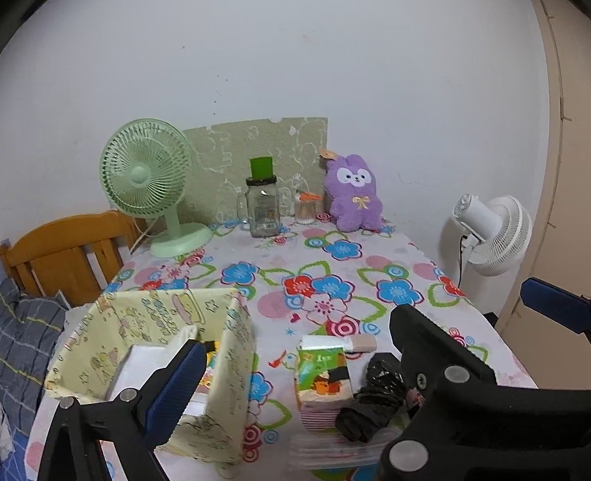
Can you tell how far the point at (x=117, y=131) is from the camera?
Answer:
38.0 centimeters.
Can you tell how far the point at (x=146, y=386) is from the camera?
Answer:
6.7 centimeters.
Can you tell how far the point at (x=116, y=321) is from the camera?
Answer:
25.7 centimeters.
Can you tell how far the point at (x=117, y=190) is from the camera?
Answer:
42.3 centimeters.
Can you tell how far the point at (x=401, y=389) is from the camera?
Answer:
19.9 centimeters.
Can you tell how far the point at (x=499, y=318) is from the camera?
Answer:
104.1 centimeters.
